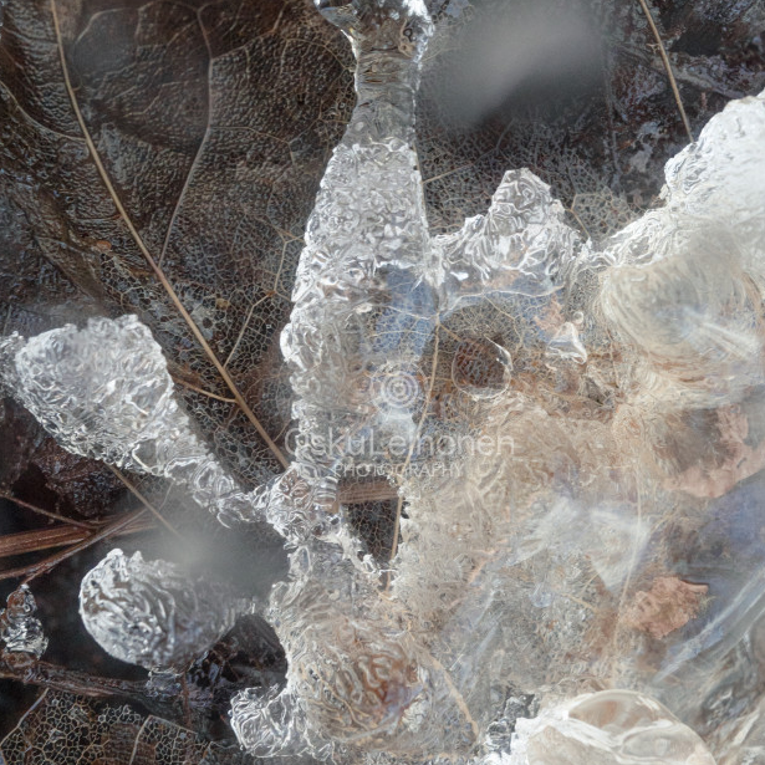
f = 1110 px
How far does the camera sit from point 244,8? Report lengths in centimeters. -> 9.7 cm
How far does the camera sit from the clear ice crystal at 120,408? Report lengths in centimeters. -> 9.2 cm
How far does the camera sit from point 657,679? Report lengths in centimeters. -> 9.1 cm
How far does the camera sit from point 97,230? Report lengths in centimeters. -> 9.5 cm
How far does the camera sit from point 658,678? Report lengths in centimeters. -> 9.1 cm
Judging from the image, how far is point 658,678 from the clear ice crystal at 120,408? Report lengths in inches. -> 2.0 in
